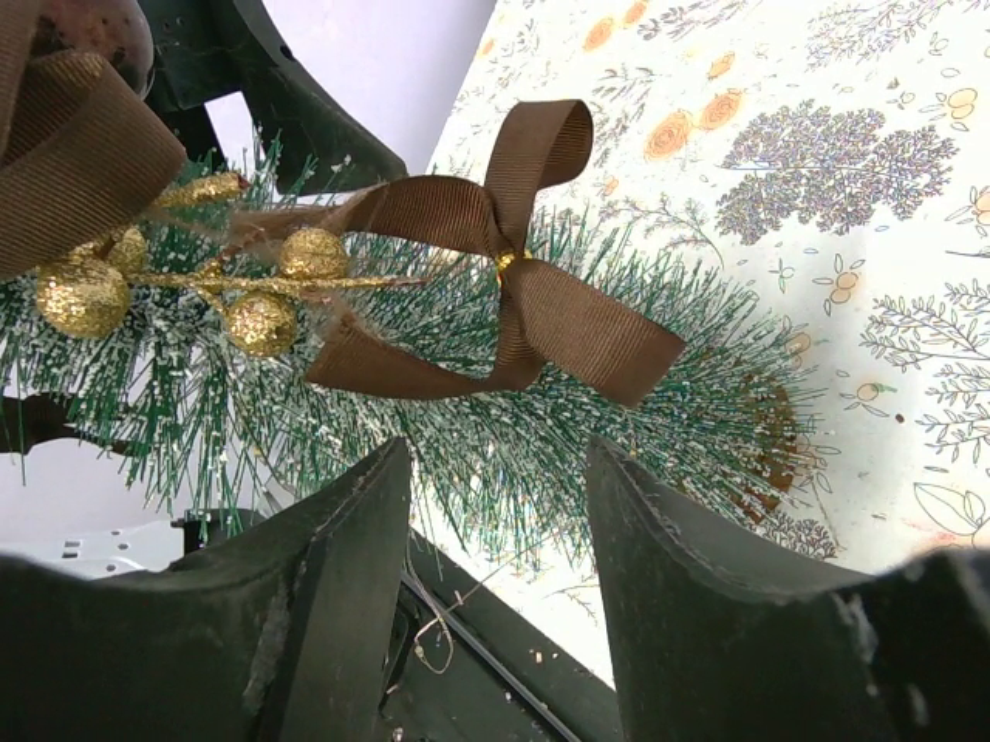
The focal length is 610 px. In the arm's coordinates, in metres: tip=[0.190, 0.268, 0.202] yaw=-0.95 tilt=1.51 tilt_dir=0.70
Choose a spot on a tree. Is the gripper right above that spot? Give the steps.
Tree: at (619, 425)
Spot straight below the gripper: (493, 456)
Error right in the picture ≈ -0.010 m, ignoring height (the point only appears right of the landing spot because of the viewpoint)
Error up in the picture ≈ 0.036 m
Picture right, in the arm's axes = (cos(yaw), sin(yaw)) = (cos(-0.95), sin(-0.95)) = (0.582, -0.813)
Picture up, in the arm's axes = (-sin(yaw), cos(yaw)) = (0.813, 0.582)
Move = error right × picture right + error up × picture up = -0.010 × (0.582, -0.813) + 0.036 × (0.813, 0.582) = (0.023, 0.029) m
Goal = tip + move = (0.190, 0.268) + (0.023, 0.029) = (0.213, 0.297) m
Length of the move = √(0.023² + 0.029²) = 0.037 m
Lined up (within 0.02 m)? 0.037 ≥ 0.02, so no
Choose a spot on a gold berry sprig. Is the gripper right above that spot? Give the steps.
Gold berry sprig: at (256, 296)
Spot straight below the gripper: (493, 456)
Error right in the picture ≈ 0.003 m
Error up in the picture ≈ 0.013 m
Picture right, in the arm's axes = (cos(yaw), sin(yaw)) = (cos(-0.95), sin(-0.95)) = (0.582, -0.813)
Picture up, in the arm's axes = (-sin(yaw), cos(yaw)) = (0.813, 0.582)
Move = error right × picture right + error up × picture up = 0.003 × (0.582, -0.813) + 0.013 × (0.813, 0.582) = (0.012, 0.005) m
Goal = tip + move = (0.190, 0.268) + (0.012, 0.005) = (0.202, 0.273) m
Length of the move = √(0.012² + 0.005²) = 0.013 m
Lined up (within 0.02 m)? 0.013 < 0.02, so yes
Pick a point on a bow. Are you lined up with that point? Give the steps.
Bow: at (518, 296)
Spot straight below the gripper: (493, 456)
Error right in the picture ≈ 0.024 m
Error up in the picture ≈ 0.030 m
Picture right, in the arm's axes = (cos(yaw), sin(yaw)) = (cos(-0.95), sin(-0.95)) = (0.582, -0.813)
Picture up, in the arm's axes = (-sin(yaw), cos(yaw)) = (0.813, 0.582)
Move = error right × picture right + error up × picture up = 0.024 × (0.582, -0.813) + 0.030 × (0.813, 0.582) = (0.038, -0.002) m
Goal = tip + move = (0.190, 0.268) + (0.038, -0.002) = (0.228, 0.266) m
Length of the move = √(0.038² + (-0.002)²) = 0.038 m
Lined up (within 0.02 m)? 0.038 ≥ 0.02, so no
